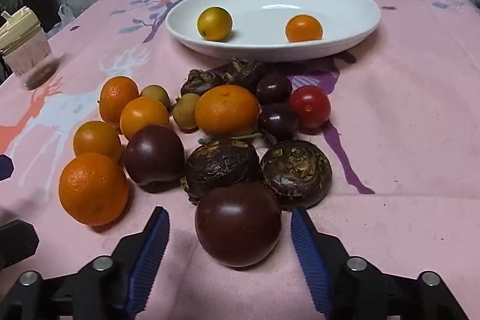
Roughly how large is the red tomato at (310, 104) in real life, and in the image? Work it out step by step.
True span ≈ 2.8 cm
Edges: (301, 87), (322, 125)
Span in the image = sqrt((322 - 301)^2 + (125 - 87)^2) = 43 px
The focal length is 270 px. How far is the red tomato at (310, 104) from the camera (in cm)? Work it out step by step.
Distance = focal length * true span / span in the image = 270 * 2.8 / 43 = 17.6 cm
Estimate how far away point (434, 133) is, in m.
0.15
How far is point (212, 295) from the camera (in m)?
0.12
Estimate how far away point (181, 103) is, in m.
0.19
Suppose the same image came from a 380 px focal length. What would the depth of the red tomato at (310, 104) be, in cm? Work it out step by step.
Distance = focal length * true span / span in the image = 380 * 2.8 / 43 = 24.7 cm
